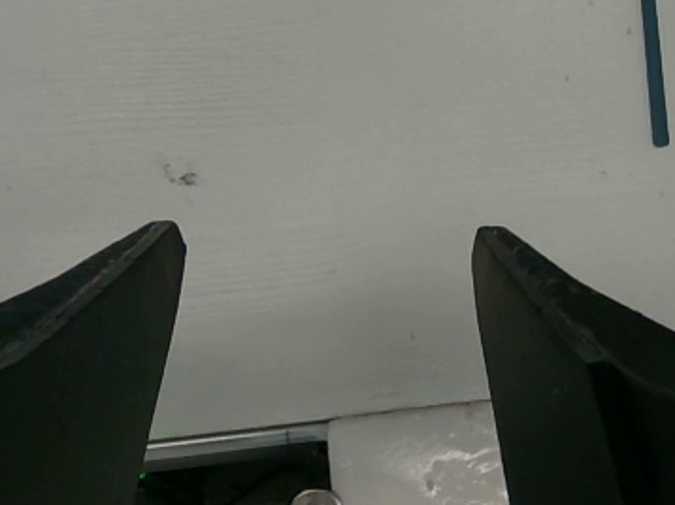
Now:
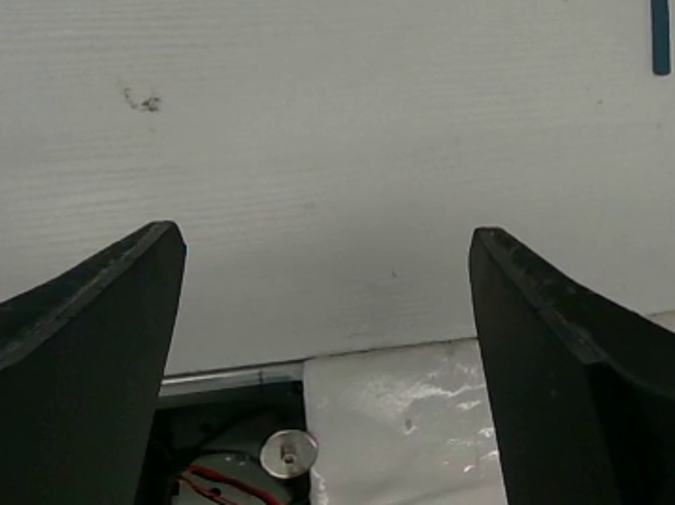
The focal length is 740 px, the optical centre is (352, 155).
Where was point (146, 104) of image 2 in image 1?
[183, 179]
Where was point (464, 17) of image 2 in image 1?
[473, 96]
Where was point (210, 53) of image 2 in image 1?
[241, 132]
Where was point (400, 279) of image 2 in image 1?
[419, 342]
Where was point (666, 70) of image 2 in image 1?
[665, 142]
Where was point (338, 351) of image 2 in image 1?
[361, 411]
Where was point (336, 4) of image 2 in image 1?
[355, 87]
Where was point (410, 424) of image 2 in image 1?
[431, 486]
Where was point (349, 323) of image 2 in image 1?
[371, 384]
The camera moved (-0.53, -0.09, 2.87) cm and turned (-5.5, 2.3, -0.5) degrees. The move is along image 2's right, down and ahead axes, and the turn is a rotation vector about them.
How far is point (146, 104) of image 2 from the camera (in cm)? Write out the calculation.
Match in image 1: (183, 179)
Lens distortion: small
Corrected for the turn = (183, 179) rotated by (5.5, -2.3, 0.5) degrees = (151, 106)
Parallax in x = 151 - 146 = 5 px, too small to triangulate
Depth ~ 32.7 cm
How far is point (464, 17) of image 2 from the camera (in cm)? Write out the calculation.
Match in image 1: (473, 96)
Lens distortion: small
Corrected for the turn = (473, 96) rotated by (5.5, -2.3, 0.5) degrees = (445, 25)
Parallax in x = 445 - 464 = -19 px
Pixels from centre = 445 - 352 = 93 px
Depth = (focal length * move right - pixels from centre * move ahead) / parallax = (740 * (-0.53) - 93 * 2.87) / (-19) = (-392.2 - 266.91) / (-19) = -659.11 / (-19) = 34.7 cm
